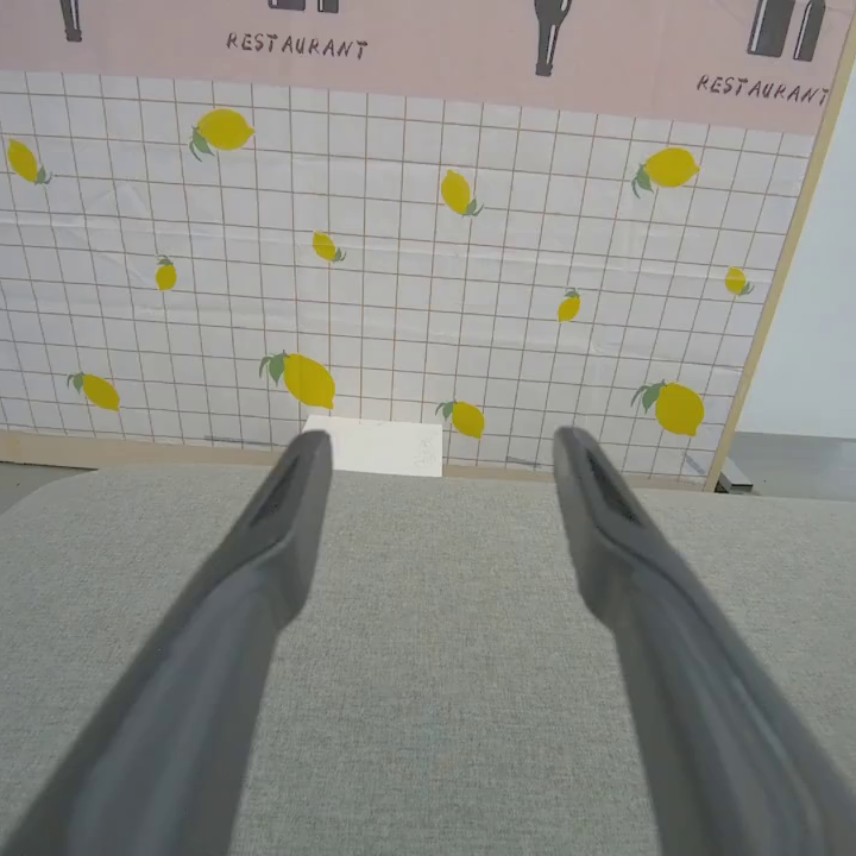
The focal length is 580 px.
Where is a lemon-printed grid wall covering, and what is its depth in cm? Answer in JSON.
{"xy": [445, 247], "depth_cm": 83.1}
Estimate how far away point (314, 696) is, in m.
0.260
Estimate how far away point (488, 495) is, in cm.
42.1
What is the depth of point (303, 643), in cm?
28.6
